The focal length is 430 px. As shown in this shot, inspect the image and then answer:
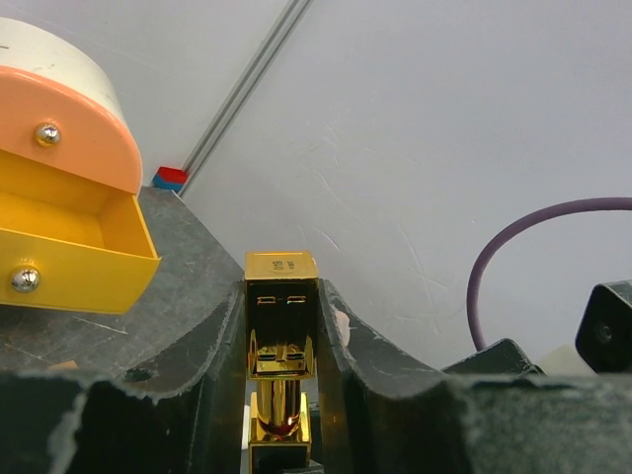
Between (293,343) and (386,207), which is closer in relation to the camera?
(293,343)

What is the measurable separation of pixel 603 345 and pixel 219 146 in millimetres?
866

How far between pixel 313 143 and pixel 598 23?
47.8 cm

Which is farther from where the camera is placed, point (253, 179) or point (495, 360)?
point (253, 179)

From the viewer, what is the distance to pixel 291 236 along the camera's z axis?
2.845ft

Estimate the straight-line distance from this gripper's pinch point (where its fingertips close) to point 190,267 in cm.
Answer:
64.5

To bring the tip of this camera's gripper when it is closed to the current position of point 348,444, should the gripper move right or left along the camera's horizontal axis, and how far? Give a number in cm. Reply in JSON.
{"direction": "right", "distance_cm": 1.7}

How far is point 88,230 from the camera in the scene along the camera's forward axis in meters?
0.489

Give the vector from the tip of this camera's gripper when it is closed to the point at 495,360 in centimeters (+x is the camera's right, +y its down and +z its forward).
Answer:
(9.3, 3.7, 5.0)

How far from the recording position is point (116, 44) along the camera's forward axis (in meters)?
0.643

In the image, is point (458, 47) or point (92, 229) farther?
point (458, 47)

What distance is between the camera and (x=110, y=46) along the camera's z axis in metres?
0.640

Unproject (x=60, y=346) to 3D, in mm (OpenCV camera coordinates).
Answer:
(-289, 124, 462)

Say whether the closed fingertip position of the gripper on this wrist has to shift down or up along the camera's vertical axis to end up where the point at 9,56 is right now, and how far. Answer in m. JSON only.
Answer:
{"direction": "up", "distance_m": 0.182}

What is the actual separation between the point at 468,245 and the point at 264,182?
1.380ft

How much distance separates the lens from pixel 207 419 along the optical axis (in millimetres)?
62

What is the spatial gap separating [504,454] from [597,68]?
2.524 feet

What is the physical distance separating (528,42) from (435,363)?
0.538 meters

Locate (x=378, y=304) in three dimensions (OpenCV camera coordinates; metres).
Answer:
(0.113, 0.124, 0.790)

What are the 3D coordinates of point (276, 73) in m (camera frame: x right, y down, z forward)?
(-0.084, -0.339, 0.879)

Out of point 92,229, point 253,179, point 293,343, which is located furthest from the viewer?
point 253,179

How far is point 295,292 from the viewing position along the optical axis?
13.0 centimetres

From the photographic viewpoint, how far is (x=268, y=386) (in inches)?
5.65

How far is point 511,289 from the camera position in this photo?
69.6 centimetres

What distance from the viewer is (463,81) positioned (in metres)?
0.722

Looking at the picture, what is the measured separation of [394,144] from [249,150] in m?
0.315

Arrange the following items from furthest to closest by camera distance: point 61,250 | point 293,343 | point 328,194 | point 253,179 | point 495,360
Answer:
point 253,179, point 328,194, point 61,250, point 495,360, point 293,343
